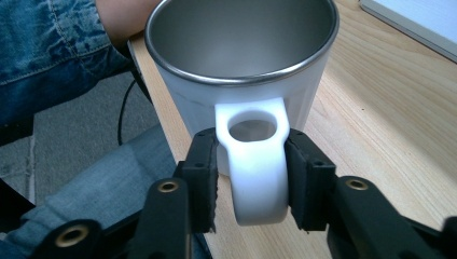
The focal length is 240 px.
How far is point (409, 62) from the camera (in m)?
0.215
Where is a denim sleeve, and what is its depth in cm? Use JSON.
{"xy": [59, 55], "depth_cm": 23.1}
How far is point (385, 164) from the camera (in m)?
0.164
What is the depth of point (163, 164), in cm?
29.4
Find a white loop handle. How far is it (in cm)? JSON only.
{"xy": [258, 167], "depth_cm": 6.8}
